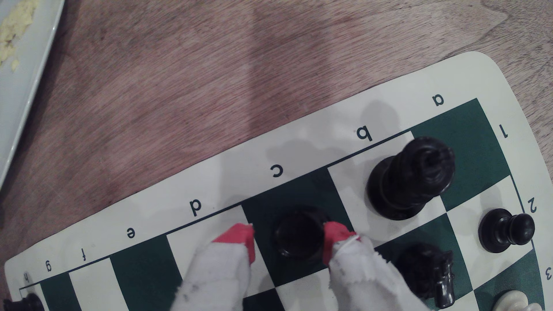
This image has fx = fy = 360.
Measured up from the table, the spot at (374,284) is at five centimetres.
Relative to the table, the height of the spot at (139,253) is zero centimetres.
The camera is fourteen centimetres above the table.
